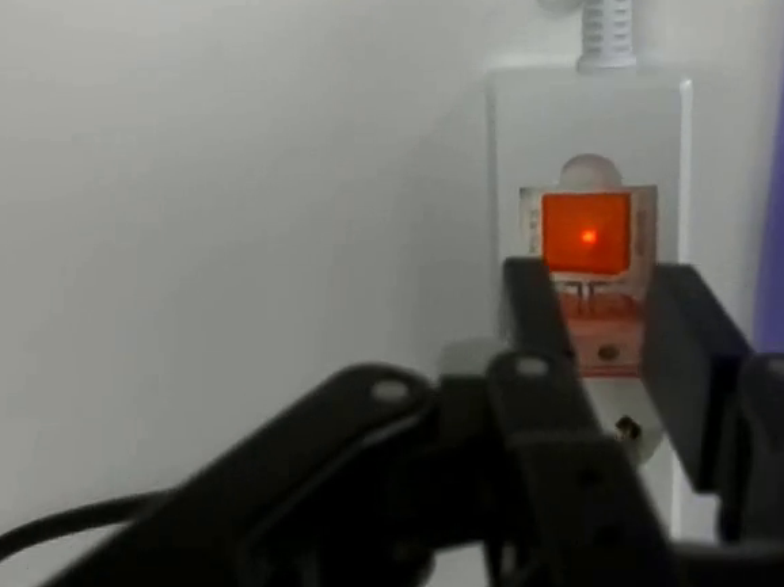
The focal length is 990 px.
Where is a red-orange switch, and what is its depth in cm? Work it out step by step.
Position in the image: (585, 220)
Endpoints: (541, 233), (628, 233)
Span in the image = 628 − 541 = 87 px
Physical span ≈ 2.1 cm
Depth = focal length × physical span ÷ span in the image = 990 × 2.1 ÷ 87 = 23.9 cm
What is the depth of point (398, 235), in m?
0.28
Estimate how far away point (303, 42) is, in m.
0.27
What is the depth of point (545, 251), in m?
0.24
